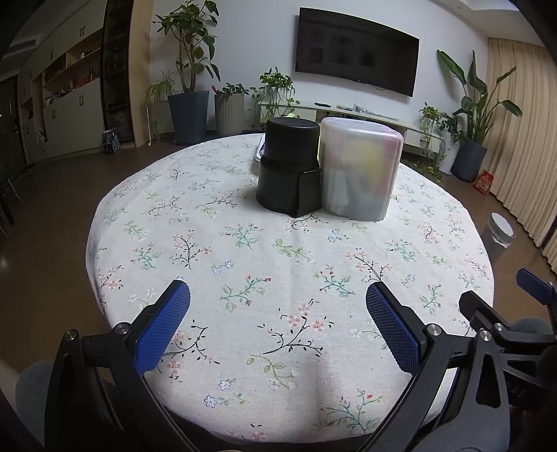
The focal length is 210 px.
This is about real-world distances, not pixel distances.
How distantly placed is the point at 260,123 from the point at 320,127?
5.982ft

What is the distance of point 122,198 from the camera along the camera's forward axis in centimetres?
28.5

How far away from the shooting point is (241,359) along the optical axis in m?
0.131

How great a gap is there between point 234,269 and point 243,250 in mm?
28

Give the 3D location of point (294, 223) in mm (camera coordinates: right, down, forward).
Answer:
(22, 2, 266)

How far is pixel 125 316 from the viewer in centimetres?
14.2

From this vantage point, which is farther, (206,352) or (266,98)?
(266,98)

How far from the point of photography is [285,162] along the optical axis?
256mm

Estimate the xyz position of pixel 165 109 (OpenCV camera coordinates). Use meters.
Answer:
(-1.216, -1.232, 1.882)

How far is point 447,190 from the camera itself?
1548 millimetres

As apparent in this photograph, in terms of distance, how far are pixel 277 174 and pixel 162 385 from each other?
25.2 centimetres

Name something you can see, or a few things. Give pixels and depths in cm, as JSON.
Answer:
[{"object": "TV", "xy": [356, 66], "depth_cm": 164.7}, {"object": "table", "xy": [243, 264], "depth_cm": 20.9}]

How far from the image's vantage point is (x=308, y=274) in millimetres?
203

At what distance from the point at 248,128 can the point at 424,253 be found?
82.18 inches

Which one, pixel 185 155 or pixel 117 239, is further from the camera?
pixel 185 155

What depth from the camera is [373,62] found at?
158.8cm

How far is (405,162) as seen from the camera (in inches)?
76.68

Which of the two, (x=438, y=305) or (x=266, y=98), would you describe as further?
(x=266, y=98)
